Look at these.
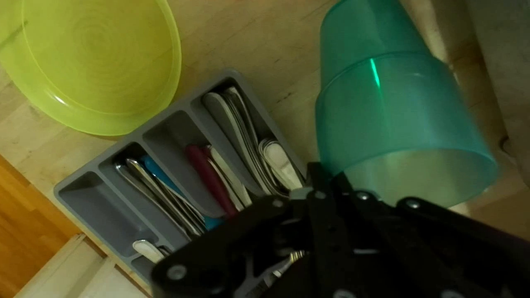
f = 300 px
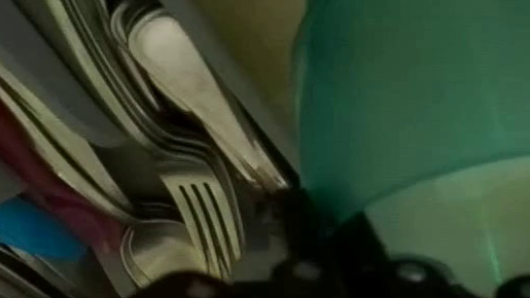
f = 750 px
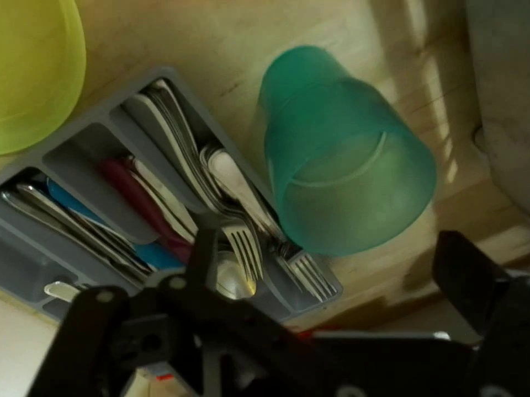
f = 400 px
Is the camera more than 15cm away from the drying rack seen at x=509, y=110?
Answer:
Yes
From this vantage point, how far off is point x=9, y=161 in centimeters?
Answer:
32.4cm
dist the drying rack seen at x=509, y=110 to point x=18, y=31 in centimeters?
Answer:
31.9cm
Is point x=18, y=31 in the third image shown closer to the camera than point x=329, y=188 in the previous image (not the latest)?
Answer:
No
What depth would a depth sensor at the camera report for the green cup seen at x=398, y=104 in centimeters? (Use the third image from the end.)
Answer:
13.5cm
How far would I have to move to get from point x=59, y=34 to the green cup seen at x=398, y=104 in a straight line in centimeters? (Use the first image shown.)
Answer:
32.7cm
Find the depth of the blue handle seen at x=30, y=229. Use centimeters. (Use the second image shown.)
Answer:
33.4cm
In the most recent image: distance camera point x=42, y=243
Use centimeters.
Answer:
33.3cm
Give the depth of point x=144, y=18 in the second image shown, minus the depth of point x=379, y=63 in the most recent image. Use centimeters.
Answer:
-6.4cm
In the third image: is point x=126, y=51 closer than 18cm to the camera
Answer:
No
